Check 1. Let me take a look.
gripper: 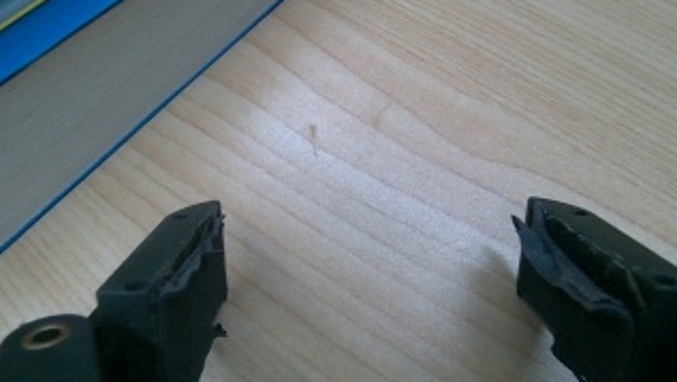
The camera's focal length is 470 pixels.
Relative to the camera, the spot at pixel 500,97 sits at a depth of 13.1 centimeters.
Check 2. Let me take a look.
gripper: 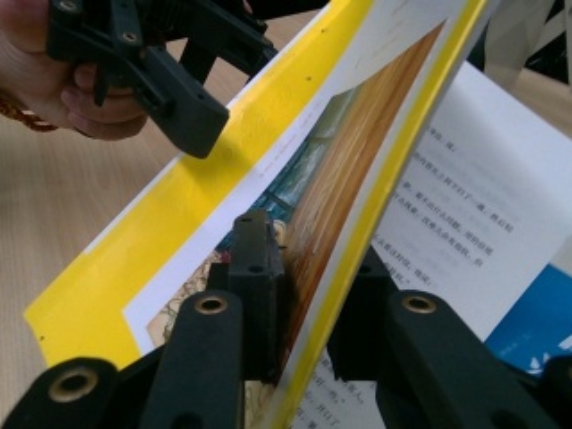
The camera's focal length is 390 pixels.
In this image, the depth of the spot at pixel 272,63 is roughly 18.2 centimeters.
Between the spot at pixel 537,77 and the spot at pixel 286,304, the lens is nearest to the spot at pixel 286,304.
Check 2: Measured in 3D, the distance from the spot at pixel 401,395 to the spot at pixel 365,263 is 2.5 centimeters.
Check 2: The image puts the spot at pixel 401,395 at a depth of 6.9 centimeters.
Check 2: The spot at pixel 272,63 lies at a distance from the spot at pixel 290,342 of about 14.3 centimeters.
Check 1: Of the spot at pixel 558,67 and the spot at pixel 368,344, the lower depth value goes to the spot at pixel 368,344.
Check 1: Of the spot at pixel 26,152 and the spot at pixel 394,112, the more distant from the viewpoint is the spot at pixel 394,112.
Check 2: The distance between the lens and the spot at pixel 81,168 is 32.4 centimeters.
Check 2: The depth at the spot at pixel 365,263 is 8.2 centimeters.
